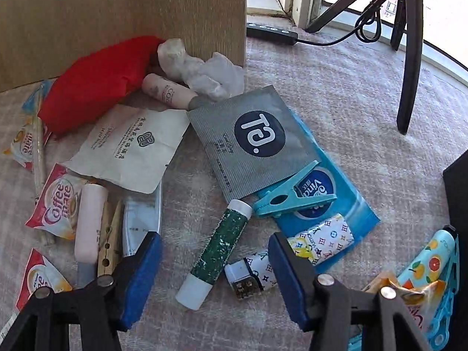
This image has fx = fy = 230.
Swinging the camera to the right, is the red pouch near [99, 81] lost from view earlier or later than the middle of the current shot?
Earlier
Using only one horizontal arrow key, which one, left or right, walks a crosshair from the red pouch near [99, 81] onto the green speckled stick near [216, 255]?
Right
Printed on a clear overhead transparency and flipped over, which side of the green speckled stick near [216, 255] would the patterned lighter-like stick near [326, 240] show up on, left or right?
Left
